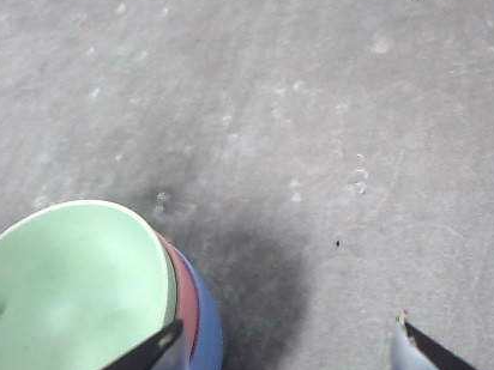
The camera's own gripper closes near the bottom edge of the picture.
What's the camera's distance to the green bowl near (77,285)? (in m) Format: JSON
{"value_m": 0.353}
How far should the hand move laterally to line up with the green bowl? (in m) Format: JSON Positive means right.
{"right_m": -0.139}
